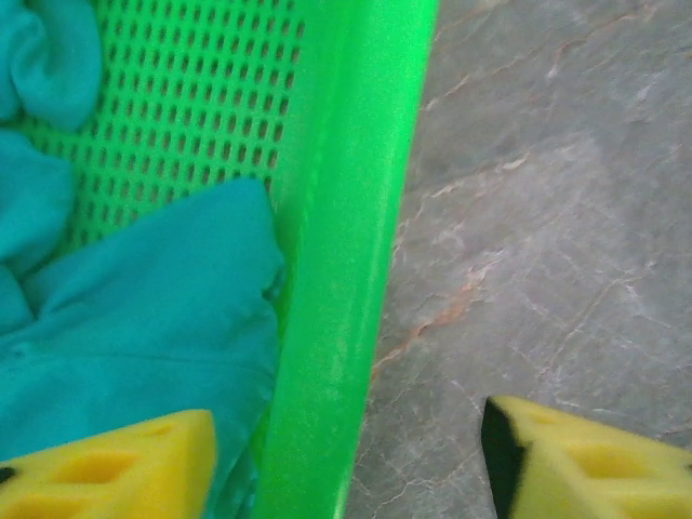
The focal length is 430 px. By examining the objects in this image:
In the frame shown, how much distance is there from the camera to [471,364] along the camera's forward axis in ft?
0.570

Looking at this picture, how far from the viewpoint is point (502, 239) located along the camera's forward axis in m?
0.176

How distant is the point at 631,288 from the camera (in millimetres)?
173

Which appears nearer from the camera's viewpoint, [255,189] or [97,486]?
[97,486]

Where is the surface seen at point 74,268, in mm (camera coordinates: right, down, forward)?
(-107, 3, 170)

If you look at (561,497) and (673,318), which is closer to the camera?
(561,497)

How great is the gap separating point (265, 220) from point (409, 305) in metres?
0.068

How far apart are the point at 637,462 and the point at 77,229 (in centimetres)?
20.1

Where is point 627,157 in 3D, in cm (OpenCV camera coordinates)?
(12.0, -4.3, 17.6)

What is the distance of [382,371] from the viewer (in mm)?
175

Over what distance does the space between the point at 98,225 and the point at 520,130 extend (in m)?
0.184

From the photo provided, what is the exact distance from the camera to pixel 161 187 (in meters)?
0.181

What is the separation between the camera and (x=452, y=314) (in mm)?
175

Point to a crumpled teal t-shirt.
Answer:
(141,314)

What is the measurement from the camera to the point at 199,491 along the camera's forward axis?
8.5 centimetres

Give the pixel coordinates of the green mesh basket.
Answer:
[346,216]

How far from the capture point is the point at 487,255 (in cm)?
17.6

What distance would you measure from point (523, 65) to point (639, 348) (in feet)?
0.418
